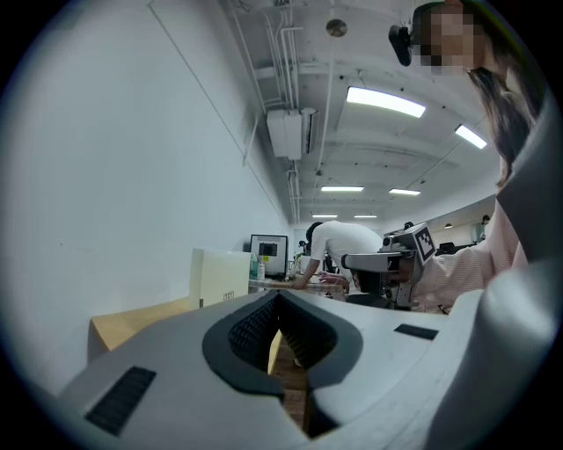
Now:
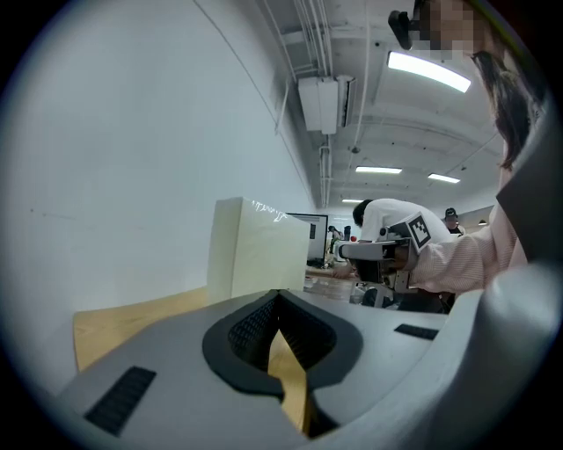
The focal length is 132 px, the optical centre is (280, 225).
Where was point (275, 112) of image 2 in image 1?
[244, 145]
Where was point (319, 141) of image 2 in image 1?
[288, 164]
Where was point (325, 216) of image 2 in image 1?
[285, 236]
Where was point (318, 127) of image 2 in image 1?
[284, 153]
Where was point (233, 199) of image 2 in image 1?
[201, 249]
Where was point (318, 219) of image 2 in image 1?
[279, 239]
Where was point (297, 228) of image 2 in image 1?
[239, 256]
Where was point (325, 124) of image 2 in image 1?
[290, 151]
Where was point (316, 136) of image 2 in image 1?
[284, 160]
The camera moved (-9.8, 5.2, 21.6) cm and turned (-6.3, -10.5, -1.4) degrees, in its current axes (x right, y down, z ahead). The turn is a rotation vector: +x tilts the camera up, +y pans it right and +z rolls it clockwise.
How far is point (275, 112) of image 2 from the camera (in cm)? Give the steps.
Match in image 1: (244, 145)
Lens distortion: too large to triangulate
Depth by eye ≈ 107.6 cm
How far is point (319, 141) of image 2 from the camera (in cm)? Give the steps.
Match in image 1: (288, 164)
Lens distortion: too large to triangulate
Depth by eye ≈ 276.8 cm
